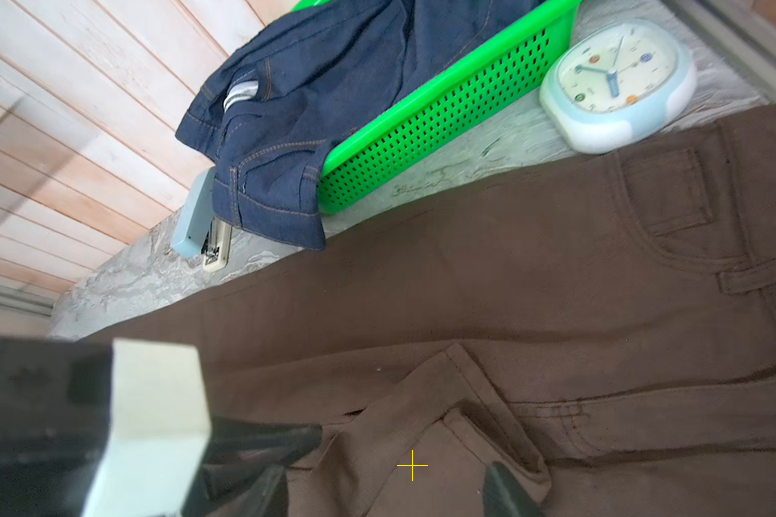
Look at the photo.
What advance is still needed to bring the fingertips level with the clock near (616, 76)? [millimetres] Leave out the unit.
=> 256
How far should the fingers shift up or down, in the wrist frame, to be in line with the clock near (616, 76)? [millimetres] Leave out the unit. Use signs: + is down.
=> -105
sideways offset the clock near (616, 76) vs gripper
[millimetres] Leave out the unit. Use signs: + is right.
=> 194
